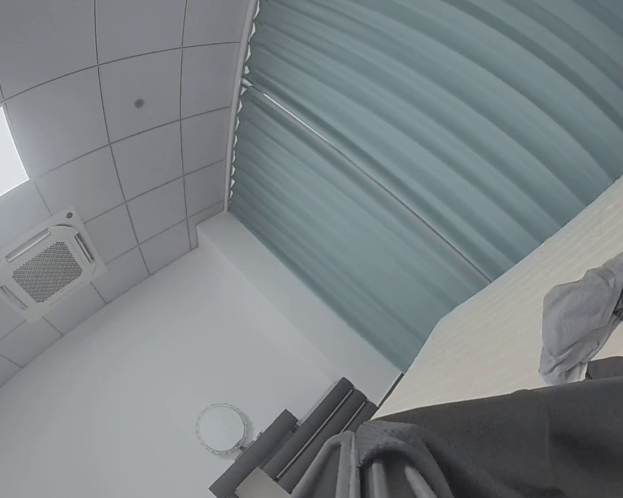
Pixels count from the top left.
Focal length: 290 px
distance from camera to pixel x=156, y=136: 2.2 meters.
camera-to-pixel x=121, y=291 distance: 3.0 meters.
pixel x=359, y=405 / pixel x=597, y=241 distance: 2.5 meters.
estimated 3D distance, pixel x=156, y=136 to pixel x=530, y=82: 2.5 meters.
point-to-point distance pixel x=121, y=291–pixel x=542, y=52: 4.0 meters.
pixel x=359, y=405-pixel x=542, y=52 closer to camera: Pixel x=542, y=52.
